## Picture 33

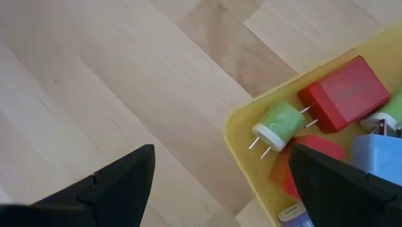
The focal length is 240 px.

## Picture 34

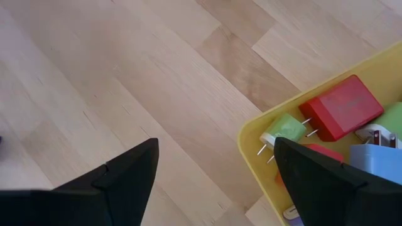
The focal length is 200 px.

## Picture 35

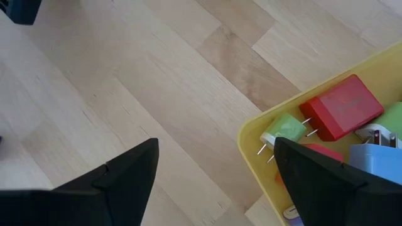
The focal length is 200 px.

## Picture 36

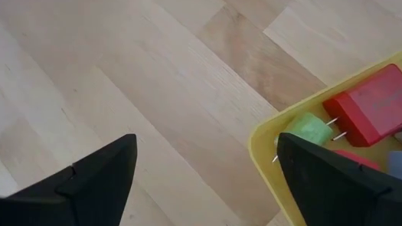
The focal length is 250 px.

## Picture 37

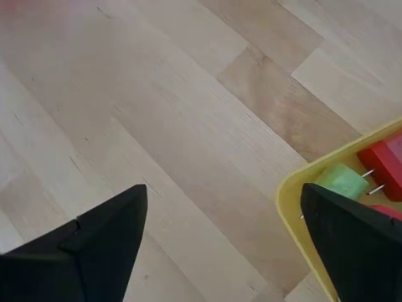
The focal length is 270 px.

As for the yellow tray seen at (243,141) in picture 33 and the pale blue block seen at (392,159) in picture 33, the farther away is the yellow tray.
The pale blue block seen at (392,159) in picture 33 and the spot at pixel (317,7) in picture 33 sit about 16 cm from each other.
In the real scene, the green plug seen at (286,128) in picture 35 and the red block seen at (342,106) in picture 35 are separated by 6 cm, point to point.
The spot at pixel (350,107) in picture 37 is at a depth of 23 cm.
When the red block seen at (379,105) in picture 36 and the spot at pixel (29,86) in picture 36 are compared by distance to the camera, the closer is the red block seen at (379,105) in picture 36.
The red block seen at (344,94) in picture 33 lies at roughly 19 cm from the camera.
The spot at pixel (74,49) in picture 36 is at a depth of 26 cm.
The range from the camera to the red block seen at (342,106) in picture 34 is 19 cm.
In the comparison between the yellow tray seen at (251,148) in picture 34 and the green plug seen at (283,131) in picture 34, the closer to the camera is the green plug.
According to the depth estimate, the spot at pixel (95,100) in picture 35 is 25 cm from the camera.
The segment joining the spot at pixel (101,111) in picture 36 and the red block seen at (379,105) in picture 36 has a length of 24 cm.
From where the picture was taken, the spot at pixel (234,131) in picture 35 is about 23 cm away.
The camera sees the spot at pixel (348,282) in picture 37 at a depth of 8 cm.
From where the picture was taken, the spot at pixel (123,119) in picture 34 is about 24 cm away.
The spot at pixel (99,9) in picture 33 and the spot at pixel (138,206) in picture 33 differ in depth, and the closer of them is the spot at pixel (138,206) in picture 33.
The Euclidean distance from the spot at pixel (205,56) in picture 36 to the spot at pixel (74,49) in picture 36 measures 14 cm.
